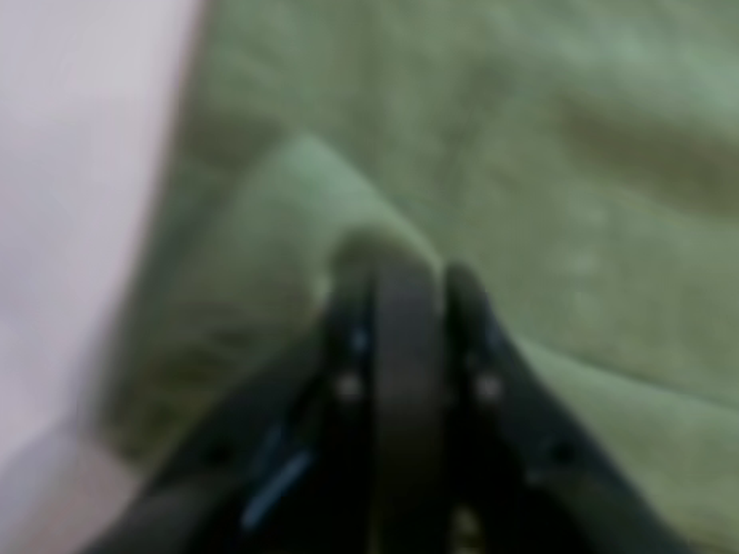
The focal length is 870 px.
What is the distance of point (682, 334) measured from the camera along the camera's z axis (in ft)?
0.608

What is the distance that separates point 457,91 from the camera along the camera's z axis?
182 mm

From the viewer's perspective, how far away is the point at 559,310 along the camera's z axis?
0.180 meters

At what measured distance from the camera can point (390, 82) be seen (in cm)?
17.9

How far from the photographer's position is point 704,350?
0.186m

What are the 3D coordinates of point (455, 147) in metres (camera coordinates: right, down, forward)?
(0.018, -0.026, 0.180)

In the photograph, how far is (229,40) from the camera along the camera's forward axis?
0.552 feet

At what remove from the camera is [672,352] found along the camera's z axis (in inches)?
7.25

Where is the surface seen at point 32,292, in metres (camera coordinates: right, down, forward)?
(-0.057, 0.003, 0.150)

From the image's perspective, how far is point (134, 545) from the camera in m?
0.071

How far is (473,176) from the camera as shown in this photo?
0.593 ft

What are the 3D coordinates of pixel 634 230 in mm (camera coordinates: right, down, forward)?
(57, -10, 187)
